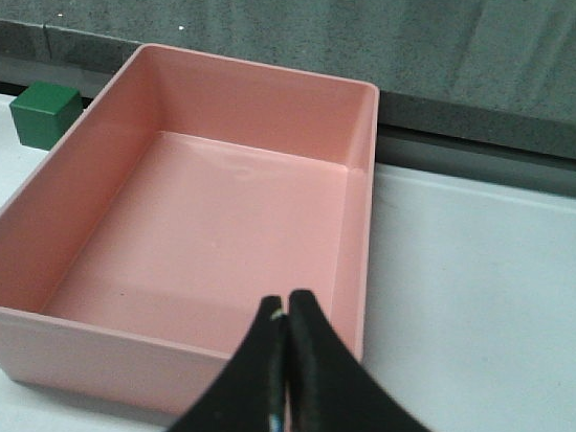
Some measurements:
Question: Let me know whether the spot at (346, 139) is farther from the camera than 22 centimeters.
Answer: yep

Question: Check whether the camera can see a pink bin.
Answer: yep

